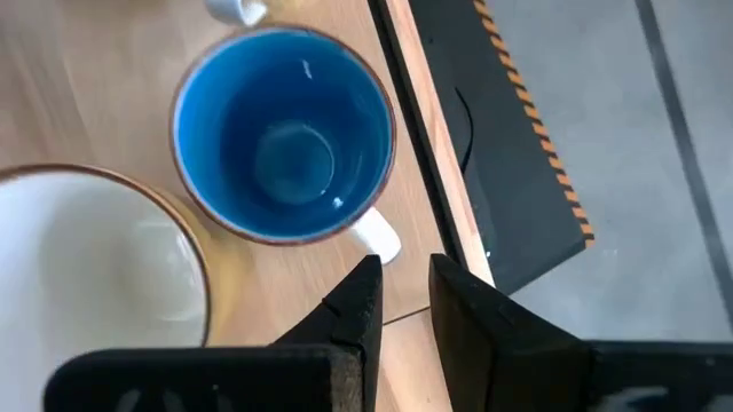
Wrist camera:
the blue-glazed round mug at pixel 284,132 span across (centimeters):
9
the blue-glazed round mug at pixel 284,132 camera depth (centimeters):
23
